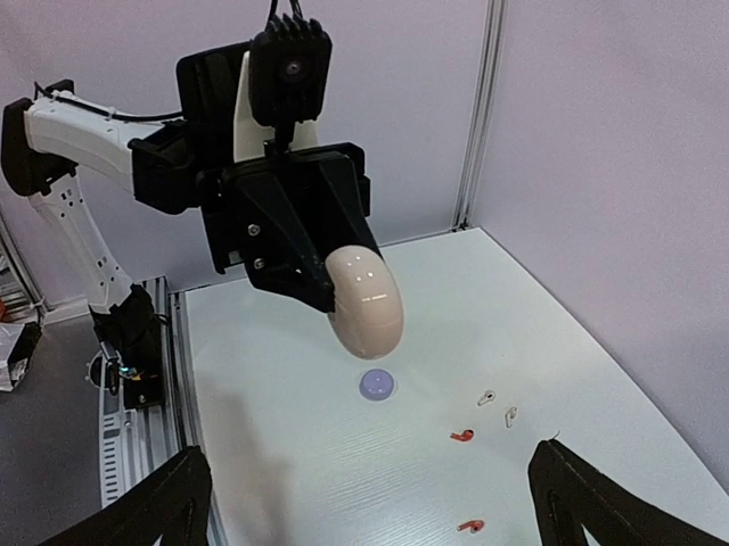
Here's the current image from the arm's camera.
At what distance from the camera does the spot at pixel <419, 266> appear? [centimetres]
81 cm

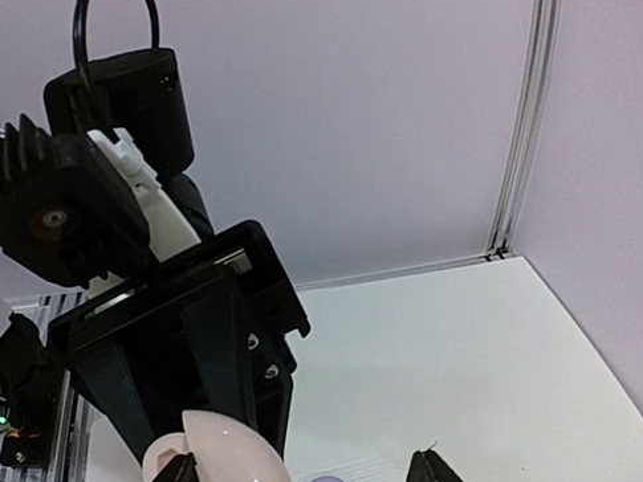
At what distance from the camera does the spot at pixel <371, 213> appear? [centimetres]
71 cm

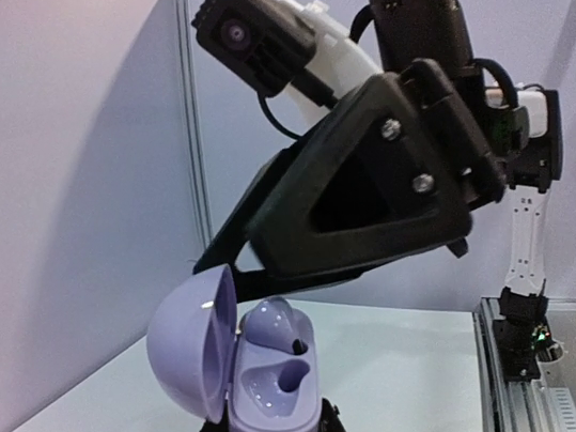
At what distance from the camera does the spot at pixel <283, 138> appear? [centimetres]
87 cm

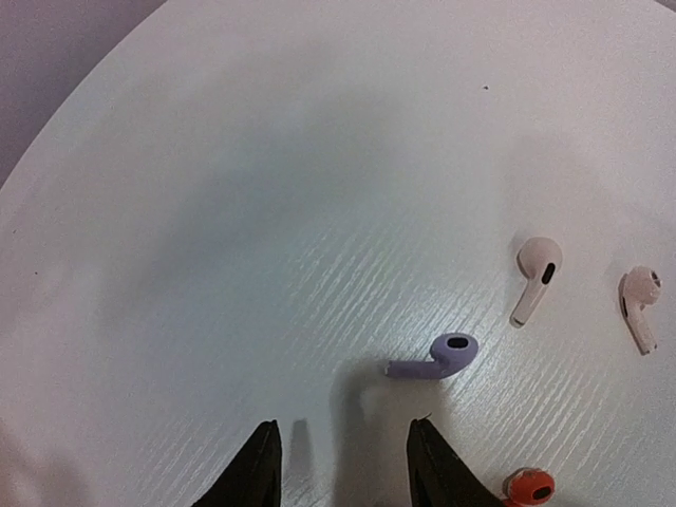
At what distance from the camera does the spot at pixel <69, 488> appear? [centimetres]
13 cm

